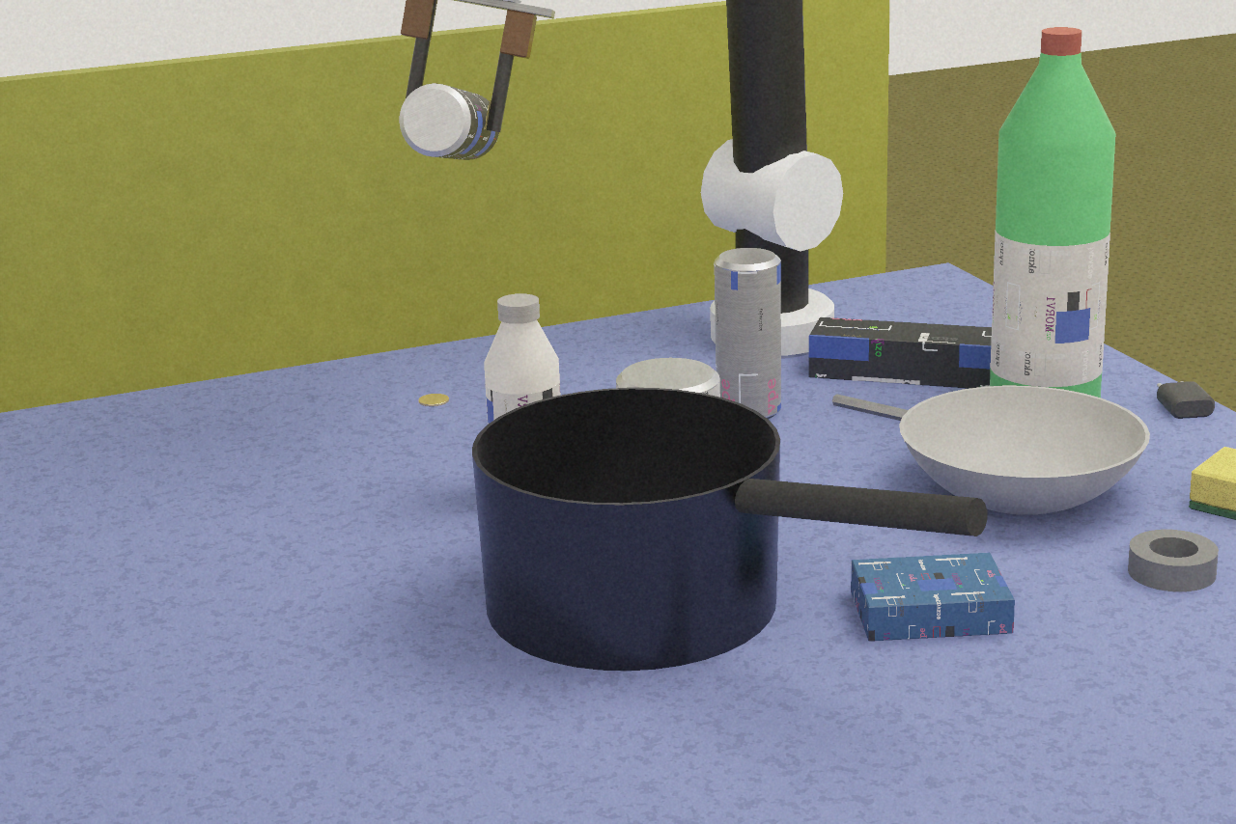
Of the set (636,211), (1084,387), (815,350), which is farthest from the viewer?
(636,211)

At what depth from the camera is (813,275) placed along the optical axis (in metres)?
2.169

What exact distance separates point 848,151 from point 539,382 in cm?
76.0

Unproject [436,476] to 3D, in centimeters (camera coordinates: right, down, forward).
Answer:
(-14.0, 5.0, 158.2)

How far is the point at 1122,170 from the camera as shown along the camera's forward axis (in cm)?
549.7

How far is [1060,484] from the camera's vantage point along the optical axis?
142.3 cm

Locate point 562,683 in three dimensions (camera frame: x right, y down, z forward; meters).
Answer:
(-0.034, 0.168, 1.270)

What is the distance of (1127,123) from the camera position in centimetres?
597.2

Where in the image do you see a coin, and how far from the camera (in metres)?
[434,399], 1.730 metres

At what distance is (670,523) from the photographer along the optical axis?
124.7 cm

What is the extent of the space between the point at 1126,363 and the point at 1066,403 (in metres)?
0.222

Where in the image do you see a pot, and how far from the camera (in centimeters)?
(653, 552), 125.1 centimeters

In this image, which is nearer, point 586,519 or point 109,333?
point 586,519

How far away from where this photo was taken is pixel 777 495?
1242 millimetres

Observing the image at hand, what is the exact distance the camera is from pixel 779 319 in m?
1.647

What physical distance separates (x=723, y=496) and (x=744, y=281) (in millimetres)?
394

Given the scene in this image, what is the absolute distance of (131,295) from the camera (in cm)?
190.4

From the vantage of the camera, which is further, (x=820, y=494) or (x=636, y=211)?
(x=636, y=211)

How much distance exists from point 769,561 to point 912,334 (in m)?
0.472
